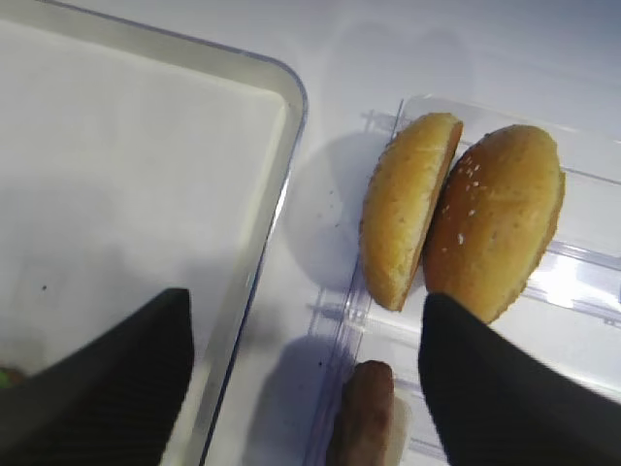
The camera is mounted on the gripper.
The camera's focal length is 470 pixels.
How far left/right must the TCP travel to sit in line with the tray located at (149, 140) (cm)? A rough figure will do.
left: 10 cm
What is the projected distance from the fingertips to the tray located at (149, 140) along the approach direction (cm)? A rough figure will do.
~19 cm
